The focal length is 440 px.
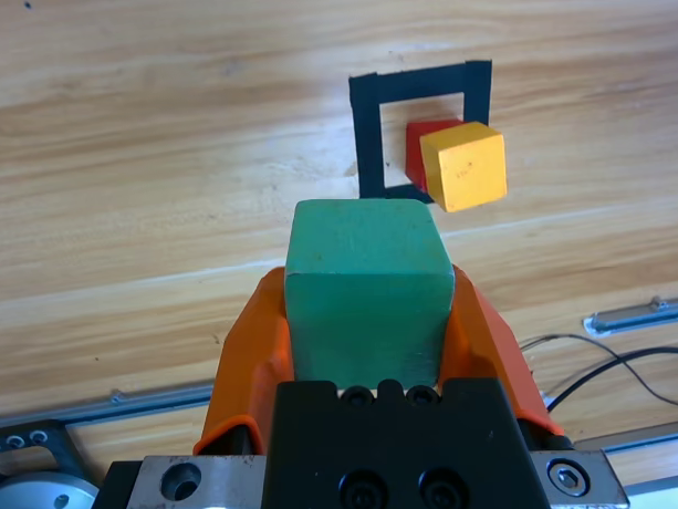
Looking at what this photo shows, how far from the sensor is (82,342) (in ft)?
1.19

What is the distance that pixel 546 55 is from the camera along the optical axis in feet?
1.02

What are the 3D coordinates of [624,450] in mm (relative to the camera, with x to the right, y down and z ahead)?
(348, 239, 528)

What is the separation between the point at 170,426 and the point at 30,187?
250mm

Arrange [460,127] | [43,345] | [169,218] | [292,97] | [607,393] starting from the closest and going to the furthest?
[460,127] < [292,97] < [169,218] < [43,345] < [607,393]

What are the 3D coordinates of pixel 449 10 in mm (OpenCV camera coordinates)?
(73, -162, 287)

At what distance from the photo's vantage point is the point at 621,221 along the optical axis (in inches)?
15.08

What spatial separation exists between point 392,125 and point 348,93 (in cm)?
3.9

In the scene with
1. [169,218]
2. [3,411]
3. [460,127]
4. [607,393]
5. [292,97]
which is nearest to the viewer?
[460,127]

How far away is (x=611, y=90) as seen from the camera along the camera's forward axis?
12.90 inches

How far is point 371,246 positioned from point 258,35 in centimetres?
22.7

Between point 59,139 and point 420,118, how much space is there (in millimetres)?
251

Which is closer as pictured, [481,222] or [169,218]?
[169,218]

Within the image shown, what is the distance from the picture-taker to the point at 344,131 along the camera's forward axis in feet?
1.03

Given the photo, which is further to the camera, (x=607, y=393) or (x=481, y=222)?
(x=607, y=393)

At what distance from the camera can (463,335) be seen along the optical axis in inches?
3.98

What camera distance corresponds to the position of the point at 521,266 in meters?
0.39

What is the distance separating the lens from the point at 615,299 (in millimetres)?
423

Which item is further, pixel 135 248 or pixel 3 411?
pixel 3 411

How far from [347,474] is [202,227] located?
0.960 ft

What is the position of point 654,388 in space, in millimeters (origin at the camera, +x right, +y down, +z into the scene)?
(357, 152, 492)

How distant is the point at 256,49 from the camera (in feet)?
0.92

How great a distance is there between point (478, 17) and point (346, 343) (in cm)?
27.1
